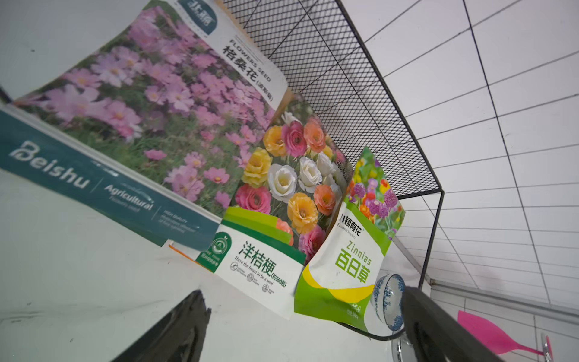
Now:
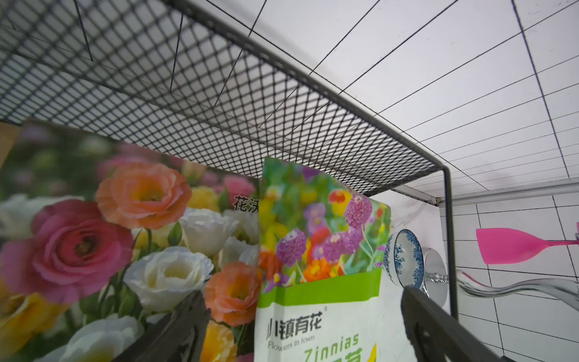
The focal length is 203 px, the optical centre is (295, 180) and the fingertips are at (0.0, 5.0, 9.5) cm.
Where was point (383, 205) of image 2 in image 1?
[402, 206]
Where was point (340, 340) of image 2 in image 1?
[363, 253]
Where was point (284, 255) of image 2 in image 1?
[356, 190]
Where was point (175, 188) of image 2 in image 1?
[321, 140]
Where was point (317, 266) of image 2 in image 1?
[365, 208]
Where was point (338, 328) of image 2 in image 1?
[365, 246]
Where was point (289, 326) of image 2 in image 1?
[349, 221]
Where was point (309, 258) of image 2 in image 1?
[363, 202]
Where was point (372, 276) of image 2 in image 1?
[386, 238]
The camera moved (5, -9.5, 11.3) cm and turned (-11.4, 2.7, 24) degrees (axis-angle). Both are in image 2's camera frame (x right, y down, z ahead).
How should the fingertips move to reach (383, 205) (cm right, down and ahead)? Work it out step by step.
Match in image 1: (402, 206)
Lens distortion: small
With the camera's turn undone = (402, 206) rotated by (11.4, -2.7, -24) degrees = (385, 123)
Parallax in y = 123 − 205 = -82 px
Pixels from centre = 123 − 180 = -57 px
Depth = (focal length × move down − pixels from centre × move ahead) / parallax = (203 × (-9.5) − (-57) × 11.3) / (-82) = (-1928.5 − (-644.1)) / (-82) = -1284.4 / (-82) = 15.7 cm
Right of the camera = (x − centre x) × depth / focal length = (383 − 295) × 15.7 / 203 = 6.8 cm
Down from the camera = (y − centre y) × depth / focal length = (205 − 180) × 15.7 / 203 = 1.9 cm
Offset = (right, down, depth) − fingertips = (6.8, 1.9, 15.7) − (0.0, 5.0, 9.5) = (6.8, -3.1, 6.2) cm
Between the fingers? no
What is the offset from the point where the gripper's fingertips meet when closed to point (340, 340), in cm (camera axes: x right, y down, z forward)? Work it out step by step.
Match in image 1: (363, 253)
Lens distortion: small
With the camera's turn undone = (363, 253) rotated by (11.4, -2.7, -24) degrees = (365, 181)
Parallax in y = 181 − 340 = -159 px
Pixels from centre = 181 − 180 = 1 px
Depth = (focal length × move down − pixels from centre × move ahead) / parallax = (203 × (-9.5) − 1 × 11.3) / (-159) = (-1928.5 − 11.3) / (-159) = -1939.8 / (-159) = 12.2 cm
Right of the camera ≈ 2.7 cm
Down from the camera ≈ 9.0 cm
Offset = (right, down, depth) − fingertips = (2.7, 9.0, 12.2) − (0.0, 5.0, 9.5) = (2.7, 4.0, 2.7) cm
Between the fingers? no
